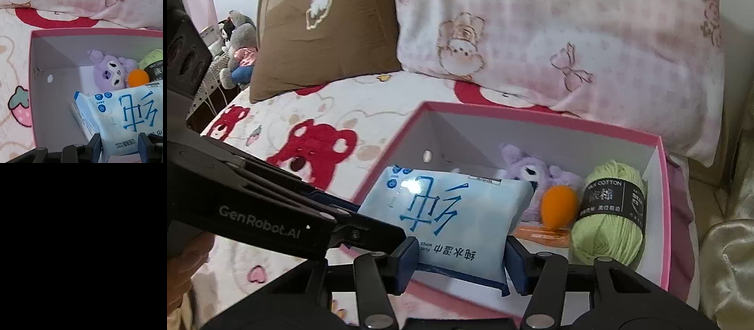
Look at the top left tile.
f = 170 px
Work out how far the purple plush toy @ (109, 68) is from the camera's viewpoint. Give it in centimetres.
30.4 cm.
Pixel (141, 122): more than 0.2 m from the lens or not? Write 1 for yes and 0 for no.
0
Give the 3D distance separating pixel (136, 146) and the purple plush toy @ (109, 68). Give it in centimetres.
Straight line: 18.2 cm.
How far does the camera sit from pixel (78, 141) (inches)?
Somewhere near 11.0 in.
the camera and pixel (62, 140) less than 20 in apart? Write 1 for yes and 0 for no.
1
